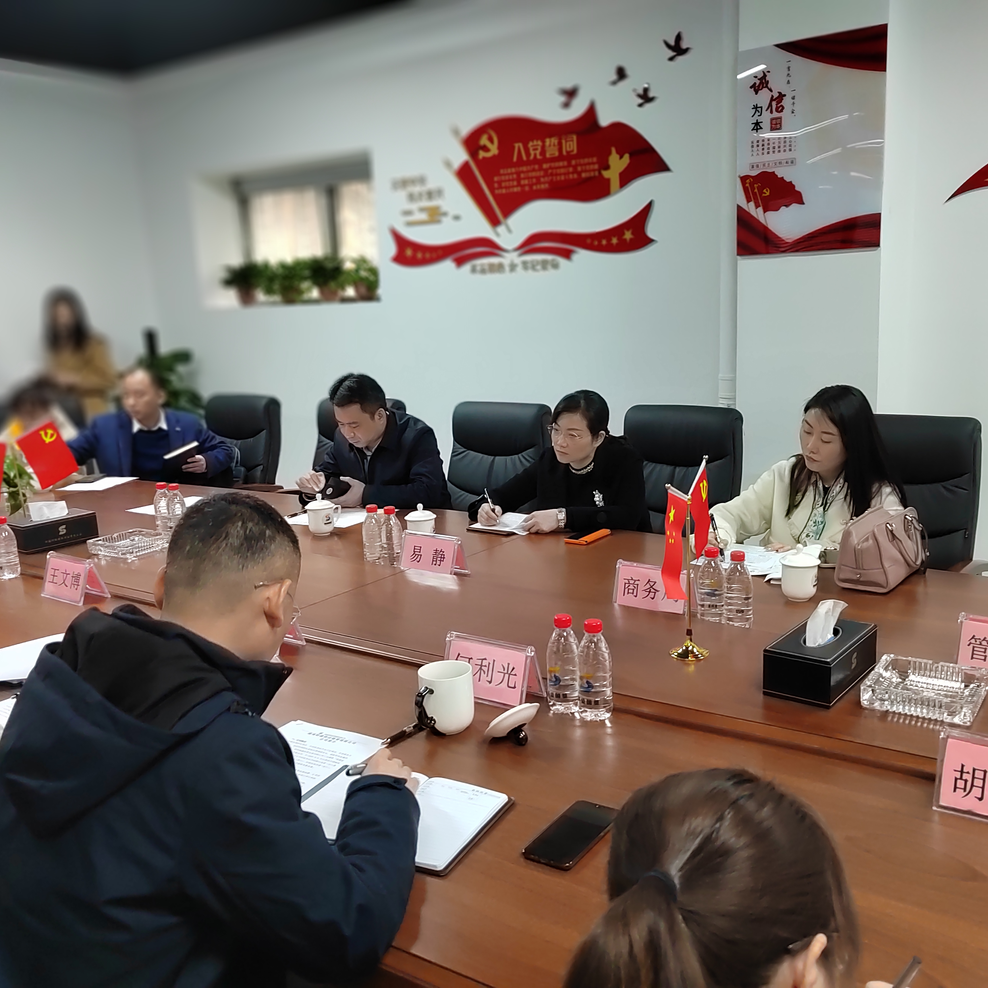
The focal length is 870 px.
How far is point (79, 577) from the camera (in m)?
2.433
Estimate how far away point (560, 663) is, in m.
1.626
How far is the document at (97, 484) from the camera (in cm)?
406.4
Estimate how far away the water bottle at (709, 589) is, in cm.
199.0
